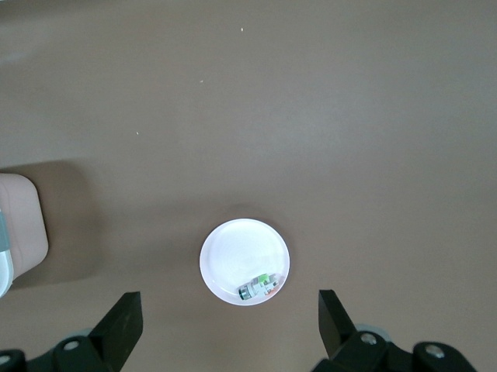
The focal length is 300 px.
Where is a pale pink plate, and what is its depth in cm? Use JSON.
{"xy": [241, 256], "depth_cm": 62.6}
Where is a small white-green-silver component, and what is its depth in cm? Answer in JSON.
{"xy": [259, 286], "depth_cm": 60.1}
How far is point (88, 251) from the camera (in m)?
0.64
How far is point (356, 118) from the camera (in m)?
0.60
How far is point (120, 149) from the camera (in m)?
0.61
